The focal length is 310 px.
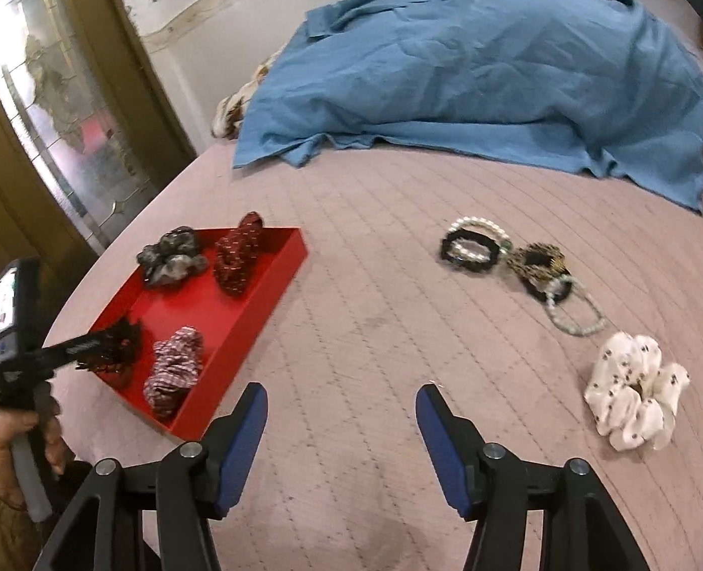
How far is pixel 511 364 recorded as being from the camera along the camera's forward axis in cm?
20.4

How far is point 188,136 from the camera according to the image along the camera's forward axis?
1048 mm

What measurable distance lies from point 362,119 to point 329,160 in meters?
0.106

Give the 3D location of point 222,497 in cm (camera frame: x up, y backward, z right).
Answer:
(-5.2, -5.8, -3.2)

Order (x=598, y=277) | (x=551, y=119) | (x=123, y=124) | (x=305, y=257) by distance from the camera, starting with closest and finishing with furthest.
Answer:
(x=598, y=277) < (x=305, y=257) < (x=551, y=119) < (x=123, y=124)

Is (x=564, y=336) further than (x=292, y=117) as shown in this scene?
No

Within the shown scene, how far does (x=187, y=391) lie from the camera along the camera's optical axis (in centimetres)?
20.4

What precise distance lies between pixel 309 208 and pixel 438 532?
39.4 cm

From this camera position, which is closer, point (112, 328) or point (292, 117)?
point (112, 328)

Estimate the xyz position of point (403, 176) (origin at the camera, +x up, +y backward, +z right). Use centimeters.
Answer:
(15.8, -42.4, 7.5)

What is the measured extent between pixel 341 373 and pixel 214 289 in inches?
7.57

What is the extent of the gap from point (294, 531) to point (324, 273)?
9.42 inches

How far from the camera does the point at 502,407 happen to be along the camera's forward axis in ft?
0.601

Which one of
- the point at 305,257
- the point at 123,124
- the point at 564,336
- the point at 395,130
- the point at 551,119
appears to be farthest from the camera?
the point at 123,124

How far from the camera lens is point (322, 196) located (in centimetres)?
43.2

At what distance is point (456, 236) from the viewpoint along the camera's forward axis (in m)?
0.294

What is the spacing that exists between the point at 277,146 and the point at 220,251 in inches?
15.44

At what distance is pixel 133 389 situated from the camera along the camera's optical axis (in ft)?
0.828

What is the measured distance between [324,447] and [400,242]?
21.8 centimetres

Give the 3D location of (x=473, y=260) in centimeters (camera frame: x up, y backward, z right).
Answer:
(2.5, -27.3, 11.4)

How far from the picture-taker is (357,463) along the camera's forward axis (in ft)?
0.584

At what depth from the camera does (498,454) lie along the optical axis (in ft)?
0.226

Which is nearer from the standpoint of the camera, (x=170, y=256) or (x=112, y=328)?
(x=112, y=328)
